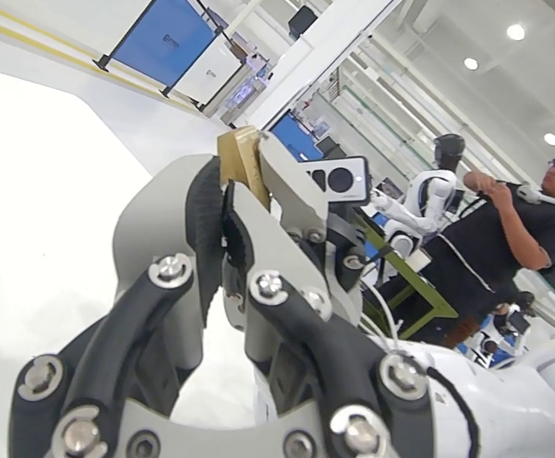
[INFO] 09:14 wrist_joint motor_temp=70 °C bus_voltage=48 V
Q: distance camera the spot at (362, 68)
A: 6.01 m.
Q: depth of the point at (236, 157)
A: 0.14 m.
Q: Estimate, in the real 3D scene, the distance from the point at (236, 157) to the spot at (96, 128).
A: 0.58 m.
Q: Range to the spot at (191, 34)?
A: 3.90 m.
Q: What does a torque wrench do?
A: It tightens a fastener to a set torque.
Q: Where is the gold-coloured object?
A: It is between the tips of the gripper's fingers.
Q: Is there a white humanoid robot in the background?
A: Yes, on the right side.
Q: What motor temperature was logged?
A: The logged motor temperature was 70 °C.
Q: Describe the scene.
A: A grey and black robot gripper is in the foreground of a bright indoor workspace, with a white surface on the left. White humanoid robots and a person in dark clothing are in the background on the right. Blue and white panels stand on the floor at the top.
